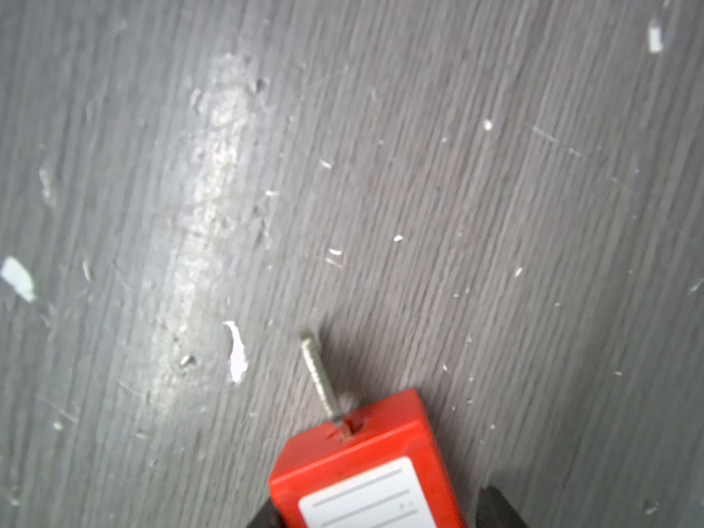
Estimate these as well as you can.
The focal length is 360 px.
Q1. tool tip to the red padlock located at (375, 508), distance please
In centimeters, please. Just the number.
A1. 1.7

